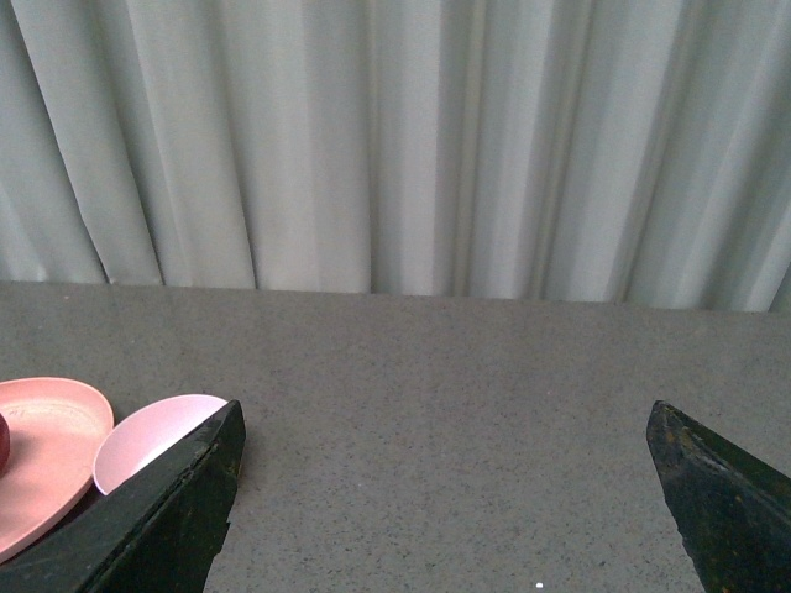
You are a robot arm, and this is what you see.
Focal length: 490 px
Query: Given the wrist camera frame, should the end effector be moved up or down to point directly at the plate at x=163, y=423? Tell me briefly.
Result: The answer is down.
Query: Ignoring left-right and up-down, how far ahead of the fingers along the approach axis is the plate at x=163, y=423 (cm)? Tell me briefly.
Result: Estimated 26.5 cm.
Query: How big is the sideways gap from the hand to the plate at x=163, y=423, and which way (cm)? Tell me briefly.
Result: Just about 22.8 cm left.
